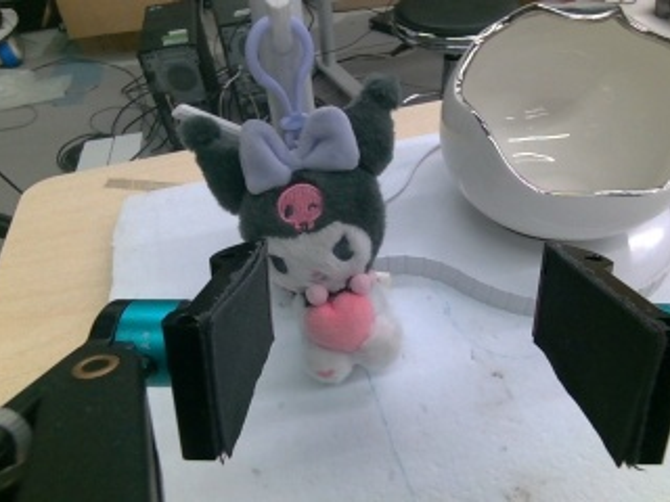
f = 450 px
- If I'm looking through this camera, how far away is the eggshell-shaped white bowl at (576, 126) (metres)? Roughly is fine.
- 0.28 metres or so.
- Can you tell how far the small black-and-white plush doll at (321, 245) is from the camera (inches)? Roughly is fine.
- Around 7 inches.
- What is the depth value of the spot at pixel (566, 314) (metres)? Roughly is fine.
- It's about 0.09 metres away.
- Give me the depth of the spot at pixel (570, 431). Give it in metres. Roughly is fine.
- I'd estimate 0.20 metres.
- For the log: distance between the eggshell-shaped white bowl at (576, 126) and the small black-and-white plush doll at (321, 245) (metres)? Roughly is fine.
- That's roughly 0.21 metres.
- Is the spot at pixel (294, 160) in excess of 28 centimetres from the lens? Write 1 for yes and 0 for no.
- 0
